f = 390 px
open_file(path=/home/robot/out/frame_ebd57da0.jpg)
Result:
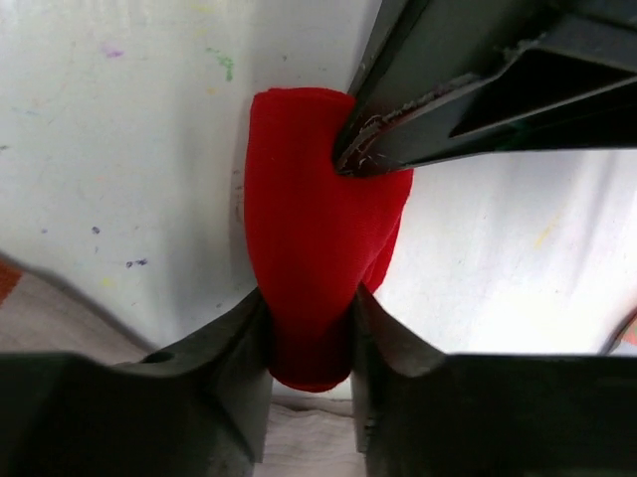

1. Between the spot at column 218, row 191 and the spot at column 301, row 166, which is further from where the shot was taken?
The spot at column 218, row 191
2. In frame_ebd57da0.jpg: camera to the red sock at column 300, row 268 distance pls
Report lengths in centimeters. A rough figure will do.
~11 cm
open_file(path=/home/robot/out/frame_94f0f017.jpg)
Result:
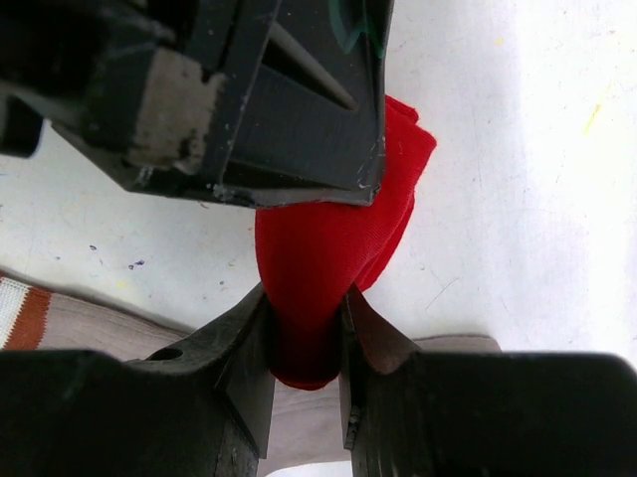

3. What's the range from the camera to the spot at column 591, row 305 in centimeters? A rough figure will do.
~21 cm
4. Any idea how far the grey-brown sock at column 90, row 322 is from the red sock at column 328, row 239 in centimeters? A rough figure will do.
~10 cm
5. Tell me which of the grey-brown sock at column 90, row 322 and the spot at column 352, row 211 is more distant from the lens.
The grey-brown sock at column 90, row 322
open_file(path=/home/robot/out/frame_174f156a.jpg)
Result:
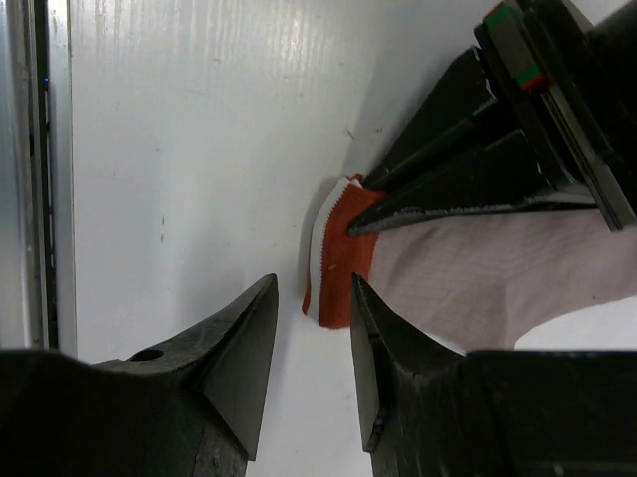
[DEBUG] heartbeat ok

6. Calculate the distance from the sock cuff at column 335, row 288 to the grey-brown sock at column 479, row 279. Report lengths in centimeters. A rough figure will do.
~9 cm
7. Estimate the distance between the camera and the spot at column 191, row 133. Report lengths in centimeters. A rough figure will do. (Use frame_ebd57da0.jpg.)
~12 cm
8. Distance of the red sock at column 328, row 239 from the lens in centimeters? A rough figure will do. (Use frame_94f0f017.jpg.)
~11 cm
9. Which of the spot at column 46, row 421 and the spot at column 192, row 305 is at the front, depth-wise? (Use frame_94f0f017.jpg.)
The spot at column 46, row 421
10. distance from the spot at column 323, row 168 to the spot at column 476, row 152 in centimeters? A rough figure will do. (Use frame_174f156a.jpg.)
~7 cm
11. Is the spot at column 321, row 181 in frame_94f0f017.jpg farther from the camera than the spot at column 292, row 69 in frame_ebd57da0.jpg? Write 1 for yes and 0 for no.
0
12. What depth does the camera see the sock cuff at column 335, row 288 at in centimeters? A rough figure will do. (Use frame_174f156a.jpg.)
~18 cm
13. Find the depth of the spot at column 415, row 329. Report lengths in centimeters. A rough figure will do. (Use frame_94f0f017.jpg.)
~19 cm
